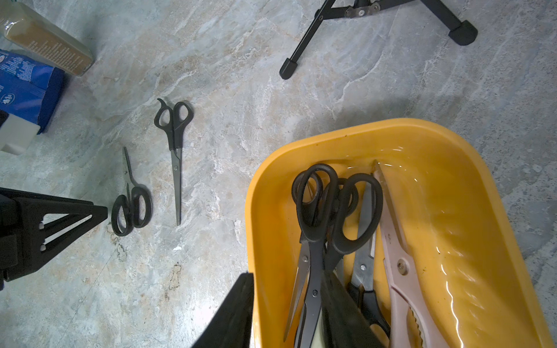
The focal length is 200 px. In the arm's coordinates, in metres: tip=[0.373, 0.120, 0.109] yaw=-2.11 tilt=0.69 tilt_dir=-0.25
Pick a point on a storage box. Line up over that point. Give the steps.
Storage box: at (422, 135)
Spot straight below the gripper: (304, 252)
Offset right in the picture: about 0.088 m
Offset up in the picture: about 0.082 m
Picture right, in the arm's axes = (cos(yaw), sin(yaw)) = (cos(-2.11), sin(-2.11)) = (-0.513, -0.858)
Picture up, in the arm's axes = (-sin(yaw), cos(yaw)) = (0.858, -0.513)
Move = offset right * picture right + offset up * picture up = 0.088 * (-0.513, -0.858) + 0.082 * (0.858, -0.513) = (0.025, -0.118) m
Target = tip + move = (0.373, 0.120) + (0.025, -0.118) = (0.398, 0.002) m
Length of the move = sqrt(0.025^2 + (-0.118)^2) = 0.121 m
Lined up to begin with (within 0.02 m)? 0.121 >= 0.02, so no
